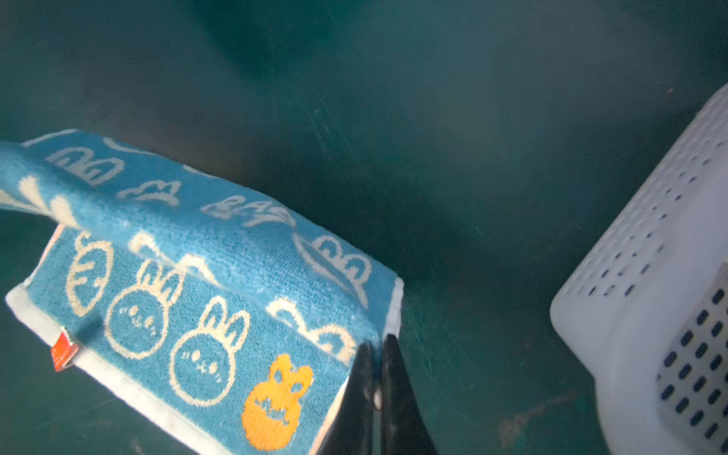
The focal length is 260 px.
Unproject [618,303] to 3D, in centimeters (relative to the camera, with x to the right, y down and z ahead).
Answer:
(11.5, 4.0, 11.6)

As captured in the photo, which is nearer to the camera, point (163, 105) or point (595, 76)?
point (595, 76)

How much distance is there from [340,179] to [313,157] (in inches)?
1.06

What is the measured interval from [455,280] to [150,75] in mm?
292

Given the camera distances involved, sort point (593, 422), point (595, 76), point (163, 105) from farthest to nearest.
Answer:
point (163, 105)
point (595, 76)
point (593, 422)

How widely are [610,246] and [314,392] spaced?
0.199 m

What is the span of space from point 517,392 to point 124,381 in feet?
0.872

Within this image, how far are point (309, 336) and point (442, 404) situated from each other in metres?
0.123

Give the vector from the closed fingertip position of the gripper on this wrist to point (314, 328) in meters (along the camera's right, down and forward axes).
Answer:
(-0.018, -0.008, 0.005)

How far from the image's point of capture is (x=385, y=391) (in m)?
0.070

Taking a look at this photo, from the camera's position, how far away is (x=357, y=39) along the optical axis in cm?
20.4

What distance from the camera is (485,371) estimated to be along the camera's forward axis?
0.554 feet

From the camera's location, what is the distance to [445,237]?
0.181 m

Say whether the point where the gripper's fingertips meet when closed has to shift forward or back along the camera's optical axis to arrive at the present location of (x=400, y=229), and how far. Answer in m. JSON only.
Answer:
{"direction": "forward", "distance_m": 0.090}

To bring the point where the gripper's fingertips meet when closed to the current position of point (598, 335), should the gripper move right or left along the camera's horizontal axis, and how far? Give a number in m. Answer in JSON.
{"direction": "right", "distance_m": 0.111}

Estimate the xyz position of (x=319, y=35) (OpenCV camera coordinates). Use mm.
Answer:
(-38, -133, 207)

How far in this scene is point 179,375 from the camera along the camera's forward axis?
17.2 cm

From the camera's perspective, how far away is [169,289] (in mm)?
173

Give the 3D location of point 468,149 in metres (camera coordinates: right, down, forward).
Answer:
(0.075, -0.042, 0.186)

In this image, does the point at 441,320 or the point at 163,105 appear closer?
the point at 441,320

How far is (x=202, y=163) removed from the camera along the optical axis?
204mm

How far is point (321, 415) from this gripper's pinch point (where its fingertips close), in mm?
97

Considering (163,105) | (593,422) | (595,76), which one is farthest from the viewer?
(163,105)

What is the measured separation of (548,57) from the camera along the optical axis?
189 mm

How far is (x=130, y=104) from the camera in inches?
8.49

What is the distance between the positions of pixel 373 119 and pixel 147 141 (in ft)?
0.615

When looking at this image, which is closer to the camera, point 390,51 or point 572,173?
point 572,173
